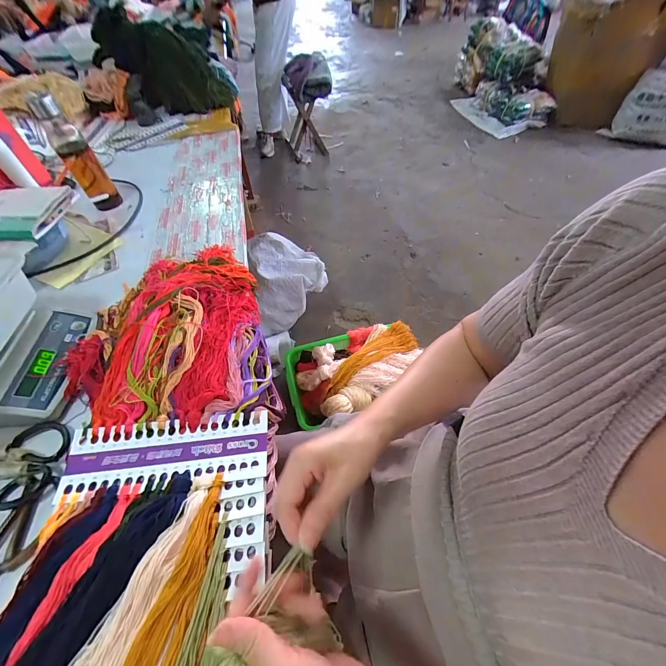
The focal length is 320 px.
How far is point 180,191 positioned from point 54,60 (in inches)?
47.26

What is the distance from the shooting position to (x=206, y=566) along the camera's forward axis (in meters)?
0.325

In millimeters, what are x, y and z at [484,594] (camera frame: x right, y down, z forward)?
(123, 212, 260)

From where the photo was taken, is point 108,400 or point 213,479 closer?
point 213,479

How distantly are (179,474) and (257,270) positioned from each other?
0.774 metres

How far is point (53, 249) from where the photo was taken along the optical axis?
26.49 inches

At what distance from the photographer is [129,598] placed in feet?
0.975

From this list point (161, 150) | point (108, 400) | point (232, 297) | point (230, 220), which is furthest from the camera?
point (161, 150)

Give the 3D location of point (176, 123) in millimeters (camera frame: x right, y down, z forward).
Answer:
(-515, -688, 1054)

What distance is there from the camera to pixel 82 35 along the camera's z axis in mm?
1348

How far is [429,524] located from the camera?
0.355m

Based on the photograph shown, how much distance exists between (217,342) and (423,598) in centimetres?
40.4

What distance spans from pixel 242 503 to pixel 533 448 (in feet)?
0.996

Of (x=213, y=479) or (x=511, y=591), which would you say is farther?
(x=213, y=479)

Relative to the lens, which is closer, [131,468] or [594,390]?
[594,390]

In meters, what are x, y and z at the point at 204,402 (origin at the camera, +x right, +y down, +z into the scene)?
(-0.170, 0.092, 0.426)

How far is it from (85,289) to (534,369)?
74.5 cm

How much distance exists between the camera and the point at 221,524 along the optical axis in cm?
35.0

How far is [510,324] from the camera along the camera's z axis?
0.307 m

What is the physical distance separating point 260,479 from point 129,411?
0.651 feet

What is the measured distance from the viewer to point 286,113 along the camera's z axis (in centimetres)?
223.4

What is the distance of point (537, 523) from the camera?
21.5cm

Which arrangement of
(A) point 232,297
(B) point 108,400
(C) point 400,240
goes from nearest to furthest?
(B) point 108,400
(A) point 232,297
(C) point 400,240
